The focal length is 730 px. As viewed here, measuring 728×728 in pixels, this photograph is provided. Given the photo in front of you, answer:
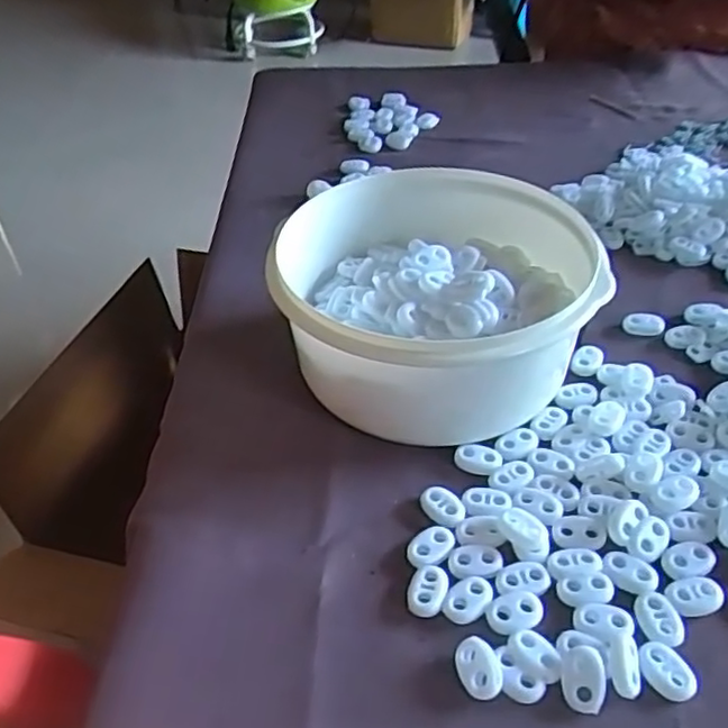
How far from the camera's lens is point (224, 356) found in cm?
41.6

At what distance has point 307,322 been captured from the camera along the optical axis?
32.7cm

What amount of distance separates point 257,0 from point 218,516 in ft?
6.708

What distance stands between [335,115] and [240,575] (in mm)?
491

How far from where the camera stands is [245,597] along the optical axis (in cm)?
30.7

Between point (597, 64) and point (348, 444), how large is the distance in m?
0.541

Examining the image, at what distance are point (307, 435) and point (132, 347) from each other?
53.1 centimetres

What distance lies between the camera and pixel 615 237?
0.487m

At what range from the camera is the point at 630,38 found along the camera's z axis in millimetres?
733

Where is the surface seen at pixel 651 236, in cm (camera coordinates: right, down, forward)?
(18.5, -8.2, 47.0)

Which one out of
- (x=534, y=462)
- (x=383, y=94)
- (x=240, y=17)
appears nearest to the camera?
(x=534, y=462)

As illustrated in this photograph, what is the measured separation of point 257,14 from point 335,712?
2171mm

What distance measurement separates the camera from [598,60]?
2.367 feet

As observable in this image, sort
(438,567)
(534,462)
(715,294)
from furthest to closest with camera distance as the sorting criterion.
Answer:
(715,294) > (534,462) > (438,567)

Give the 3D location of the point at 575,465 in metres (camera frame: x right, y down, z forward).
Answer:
(0.099, 0.048, 0.343)

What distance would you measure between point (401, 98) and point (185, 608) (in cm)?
51.2

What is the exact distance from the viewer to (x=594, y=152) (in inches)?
24.63

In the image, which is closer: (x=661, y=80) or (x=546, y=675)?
(x=546, y=675)

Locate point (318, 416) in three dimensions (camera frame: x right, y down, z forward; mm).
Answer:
(-24, 27, 378)

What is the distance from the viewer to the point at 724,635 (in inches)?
11.15

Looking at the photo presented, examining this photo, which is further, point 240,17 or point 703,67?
point 240,17

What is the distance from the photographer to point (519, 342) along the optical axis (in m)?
0.307

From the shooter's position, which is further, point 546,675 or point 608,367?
point 608,367
